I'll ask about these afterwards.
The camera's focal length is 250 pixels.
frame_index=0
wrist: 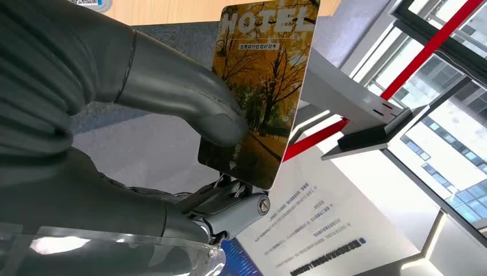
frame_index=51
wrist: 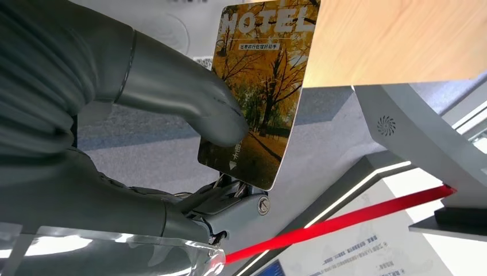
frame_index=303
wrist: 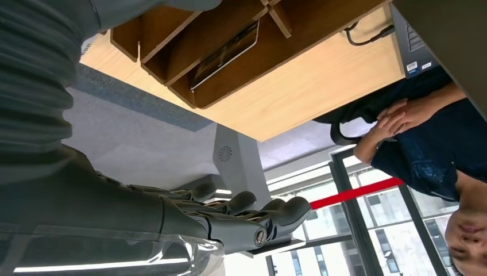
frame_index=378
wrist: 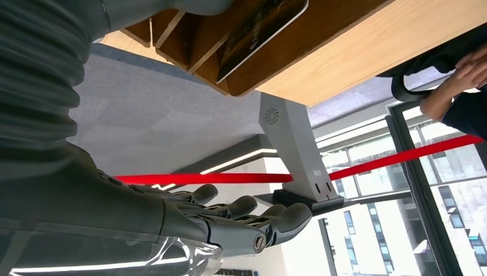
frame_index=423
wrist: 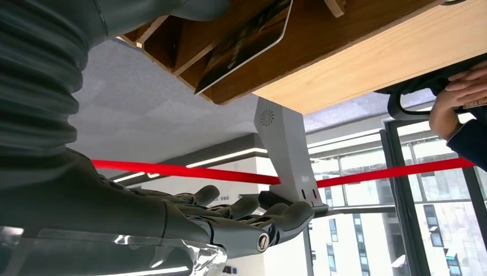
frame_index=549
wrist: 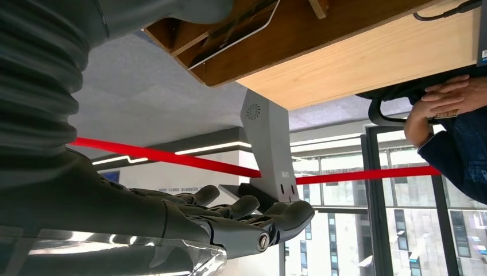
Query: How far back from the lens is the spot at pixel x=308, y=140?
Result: roughly 3.90 metres
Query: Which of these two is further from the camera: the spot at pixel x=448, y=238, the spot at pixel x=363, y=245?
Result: the spot at pixel x=363, y=245
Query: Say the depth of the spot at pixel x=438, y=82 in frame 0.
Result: roughly 3.31 metres
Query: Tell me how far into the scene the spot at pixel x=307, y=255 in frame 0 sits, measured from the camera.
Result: roughly 4.07 metres
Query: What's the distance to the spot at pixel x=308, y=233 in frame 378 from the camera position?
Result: roughly 3.86 metres
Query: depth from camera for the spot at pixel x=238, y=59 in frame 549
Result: roughly 0.18 metres
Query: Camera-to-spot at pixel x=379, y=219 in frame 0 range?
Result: roughly 3.06 metres
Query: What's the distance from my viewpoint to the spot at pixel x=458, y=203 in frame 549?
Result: roughly 3.12 metres
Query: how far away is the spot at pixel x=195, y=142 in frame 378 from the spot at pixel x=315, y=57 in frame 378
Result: roughly 3.12 metres
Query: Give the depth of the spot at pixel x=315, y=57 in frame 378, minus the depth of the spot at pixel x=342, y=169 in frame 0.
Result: -2.90 metres
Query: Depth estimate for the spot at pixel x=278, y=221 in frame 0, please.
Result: roughly 4.35 metres
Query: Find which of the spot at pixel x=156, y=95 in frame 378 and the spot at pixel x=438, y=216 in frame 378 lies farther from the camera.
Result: the spot at pixel x=438, y=216 in frame 378
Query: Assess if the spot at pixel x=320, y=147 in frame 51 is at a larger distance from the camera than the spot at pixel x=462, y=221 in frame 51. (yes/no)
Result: yes
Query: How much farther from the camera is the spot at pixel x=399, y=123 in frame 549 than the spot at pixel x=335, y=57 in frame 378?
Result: 0.53 metres
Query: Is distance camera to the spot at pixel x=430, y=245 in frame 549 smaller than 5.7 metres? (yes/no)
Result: yes
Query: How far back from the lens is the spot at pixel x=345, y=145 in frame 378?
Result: roughly 4.42 metres
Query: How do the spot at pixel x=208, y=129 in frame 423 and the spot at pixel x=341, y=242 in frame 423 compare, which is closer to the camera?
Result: the spot at pixel x=208, y=129 in frame 423
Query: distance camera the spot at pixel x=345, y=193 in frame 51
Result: roughly 3.53 metres
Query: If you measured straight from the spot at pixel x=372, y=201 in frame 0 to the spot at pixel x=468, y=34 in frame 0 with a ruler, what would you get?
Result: roughly 2.34 metres
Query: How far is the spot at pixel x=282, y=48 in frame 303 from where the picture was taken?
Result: roughly 0.18 metres
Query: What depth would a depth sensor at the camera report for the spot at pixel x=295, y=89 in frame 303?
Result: roughly 0.49 metres
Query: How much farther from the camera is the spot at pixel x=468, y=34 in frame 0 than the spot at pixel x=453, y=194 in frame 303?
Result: 2.22 metres
